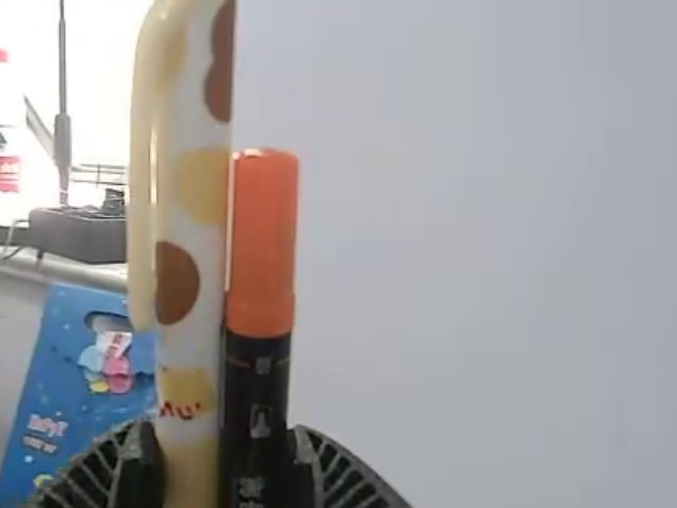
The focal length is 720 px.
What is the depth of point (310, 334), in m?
0.63
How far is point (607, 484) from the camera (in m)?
0.47
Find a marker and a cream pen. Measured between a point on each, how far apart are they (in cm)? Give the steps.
Marker: pixel (256, 398), depth ≈ 11.8 cm
Cream pen: pixel (186, 302), depth ≈ 11.4 cm
Difference across the image ≈ 1.9 cm
Depth difference = 11.8 - 11.4 = 0.4 cm
Distance = √(difference across the image² + depth difference²) = √(1.9² + 0.4²) = 1.9 cm
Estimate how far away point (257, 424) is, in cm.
11.9
